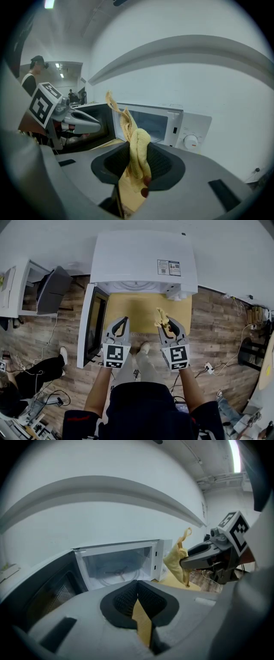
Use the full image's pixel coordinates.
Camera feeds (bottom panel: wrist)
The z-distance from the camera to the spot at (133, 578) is 12.9 in.
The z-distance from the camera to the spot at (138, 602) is 9.4 in.
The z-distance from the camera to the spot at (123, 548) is 8.8 in.
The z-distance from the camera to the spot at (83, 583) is 6.0 in.
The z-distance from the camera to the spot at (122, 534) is 23.8 in.
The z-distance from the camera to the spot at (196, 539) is 62.4 in.
